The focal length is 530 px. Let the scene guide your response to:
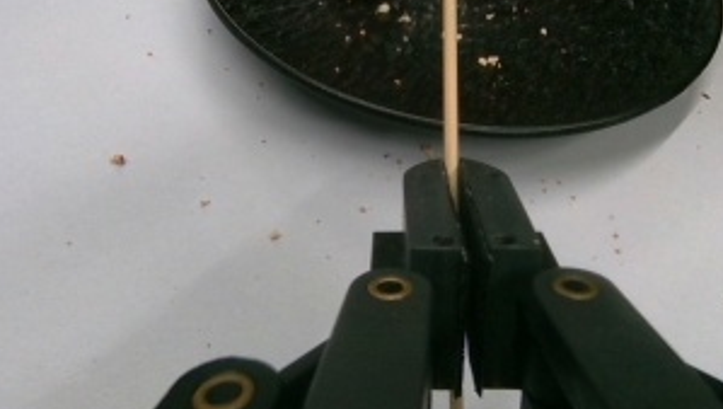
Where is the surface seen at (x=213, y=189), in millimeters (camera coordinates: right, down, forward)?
(-44, -5, 163)

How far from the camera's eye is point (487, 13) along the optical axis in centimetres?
19.9

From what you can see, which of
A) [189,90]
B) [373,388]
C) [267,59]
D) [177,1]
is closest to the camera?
[373,388]

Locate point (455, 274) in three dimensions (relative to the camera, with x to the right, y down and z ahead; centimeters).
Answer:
(1.4, 1.0, 7.8)

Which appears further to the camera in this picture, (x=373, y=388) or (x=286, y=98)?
(x=286, y=98)

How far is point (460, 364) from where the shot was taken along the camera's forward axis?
0.266ft

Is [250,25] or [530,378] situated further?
[250,25]

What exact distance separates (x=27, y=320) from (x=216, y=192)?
57mm

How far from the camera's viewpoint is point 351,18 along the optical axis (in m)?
0.19

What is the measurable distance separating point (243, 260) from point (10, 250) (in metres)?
0.06

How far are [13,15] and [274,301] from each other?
155mm

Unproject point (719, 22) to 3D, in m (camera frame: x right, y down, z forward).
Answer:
(0.133, -0.067, 0.182)

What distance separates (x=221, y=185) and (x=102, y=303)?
4.5cm

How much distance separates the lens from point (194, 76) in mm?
187

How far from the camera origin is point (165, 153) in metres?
0.17

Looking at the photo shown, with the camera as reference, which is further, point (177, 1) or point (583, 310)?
point (177, 1)

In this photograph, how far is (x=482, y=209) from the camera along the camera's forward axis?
0.279 feet

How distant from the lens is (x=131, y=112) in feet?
0.58

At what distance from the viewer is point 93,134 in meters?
0.17

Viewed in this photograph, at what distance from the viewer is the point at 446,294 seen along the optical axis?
7.8cm

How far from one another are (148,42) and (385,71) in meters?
0.09

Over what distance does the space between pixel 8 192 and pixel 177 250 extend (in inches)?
2.17

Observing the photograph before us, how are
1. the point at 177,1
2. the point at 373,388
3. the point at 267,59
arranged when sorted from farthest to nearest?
the point at 177,1 → the point at 267,59 → the point at 373,388
